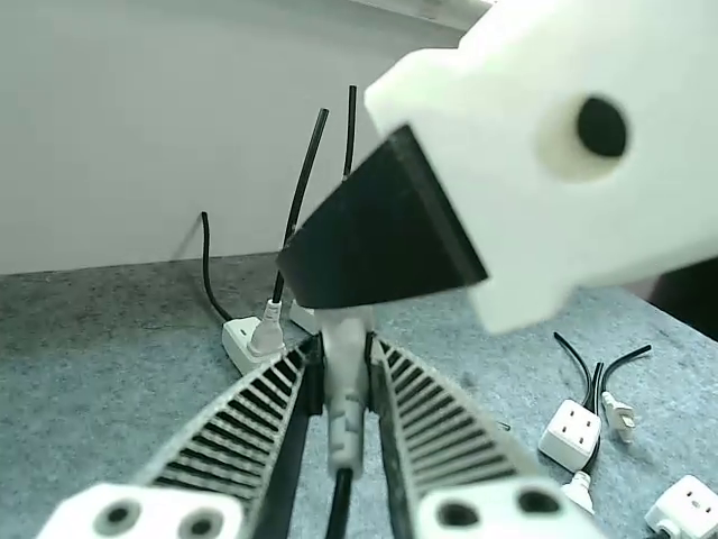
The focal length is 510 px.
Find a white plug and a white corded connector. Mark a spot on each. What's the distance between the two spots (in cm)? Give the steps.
White plug: at (569, 438), depth ≈ 36.2 cm
White corded connector: at (252, 341), depth ≈ 38.8 cm
Gap across the image ≈ 24.0 cm
Depth gap = 38.8 - 36.2 = 2.6 cm
Straight-line distance = √(gap across the image² + depth gap²) = √(24.0² + 2.6²) = 24.1 cm
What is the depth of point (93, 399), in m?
0.328
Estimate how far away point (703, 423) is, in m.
0.454
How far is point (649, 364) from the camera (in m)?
0.540
